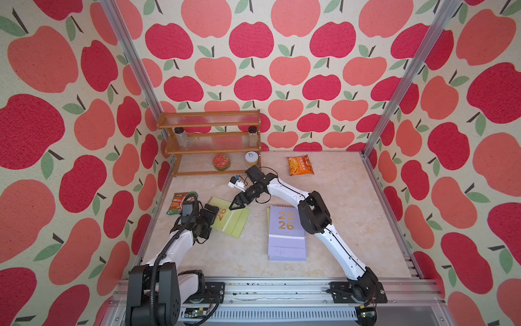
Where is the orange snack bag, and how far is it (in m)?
(296, 164), 1.116 m
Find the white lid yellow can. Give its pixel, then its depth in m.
(251, 157), 1.117 m
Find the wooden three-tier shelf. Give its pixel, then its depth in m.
(219, 141), 1.194 m
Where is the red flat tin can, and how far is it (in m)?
(221, 162), 1.120 m
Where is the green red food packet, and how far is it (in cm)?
(178, 197), 100.2 cm
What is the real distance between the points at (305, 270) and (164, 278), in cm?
57.3
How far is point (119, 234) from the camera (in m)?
0.772
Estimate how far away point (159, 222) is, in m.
0.942
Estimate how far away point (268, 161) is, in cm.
119.1
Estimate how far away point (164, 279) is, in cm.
42.2
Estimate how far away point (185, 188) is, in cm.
107.5
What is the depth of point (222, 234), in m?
0.904
